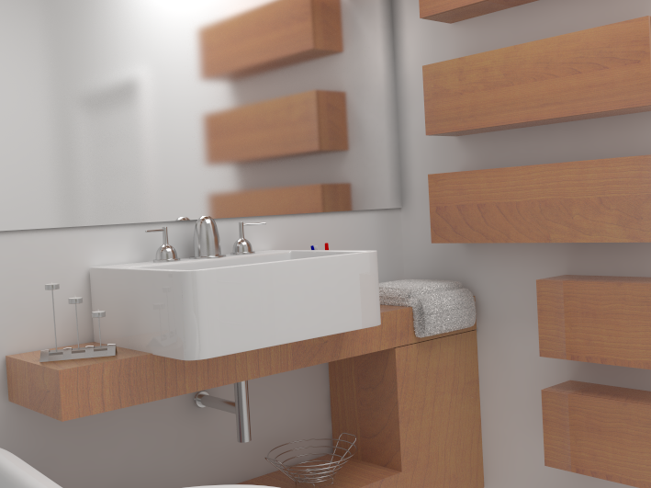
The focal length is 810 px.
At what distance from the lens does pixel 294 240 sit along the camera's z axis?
2.87m

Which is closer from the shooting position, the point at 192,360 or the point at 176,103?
the point at 192,360

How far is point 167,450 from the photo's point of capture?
2.56m

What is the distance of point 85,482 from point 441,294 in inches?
50.0

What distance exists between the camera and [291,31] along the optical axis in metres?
2.85

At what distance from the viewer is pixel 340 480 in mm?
2668

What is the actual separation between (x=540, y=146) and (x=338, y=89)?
2.55ft

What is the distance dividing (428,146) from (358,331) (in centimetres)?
86

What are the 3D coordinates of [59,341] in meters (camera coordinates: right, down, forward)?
(-0.74, 0.27, 2.34)

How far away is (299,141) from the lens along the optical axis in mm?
2874

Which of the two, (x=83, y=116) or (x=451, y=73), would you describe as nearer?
(x=83, y=116)

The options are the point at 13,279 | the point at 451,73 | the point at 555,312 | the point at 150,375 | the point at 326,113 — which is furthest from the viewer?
the point at 326,113

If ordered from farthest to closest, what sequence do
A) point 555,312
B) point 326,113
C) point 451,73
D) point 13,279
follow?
point 326,113 > point 451,73 > point 555,312 > point 13,279

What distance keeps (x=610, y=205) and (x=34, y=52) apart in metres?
1.67

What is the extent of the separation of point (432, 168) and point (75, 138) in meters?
1.31

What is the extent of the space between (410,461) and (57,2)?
1.79m

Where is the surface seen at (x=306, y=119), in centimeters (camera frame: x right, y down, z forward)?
(-7, -44, 289)

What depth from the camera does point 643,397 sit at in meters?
2.36

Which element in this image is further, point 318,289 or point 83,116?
point 83,116

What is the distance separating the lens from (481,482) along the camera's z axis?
2966 millimetres

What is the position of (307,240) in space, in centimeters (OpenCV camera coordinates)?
(-6, -1, 291)

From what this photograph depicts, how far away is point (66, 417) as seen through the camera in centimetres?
199

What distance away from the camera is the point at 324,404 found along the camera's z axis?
2.96 m
